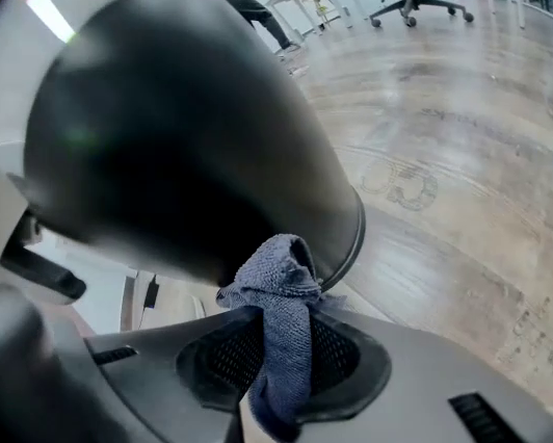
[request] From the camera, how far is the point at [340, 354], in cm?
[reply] approximately 5.7 cm
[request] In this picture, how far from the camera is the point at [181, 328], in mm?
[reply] approximately 61 mm
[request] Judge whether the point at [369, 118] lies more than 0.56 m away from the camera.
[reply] no
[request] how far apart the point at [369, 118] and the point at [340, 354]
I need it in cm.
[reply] approximately 37.2 cm
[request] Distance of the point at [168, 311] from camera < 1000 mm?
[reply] yes
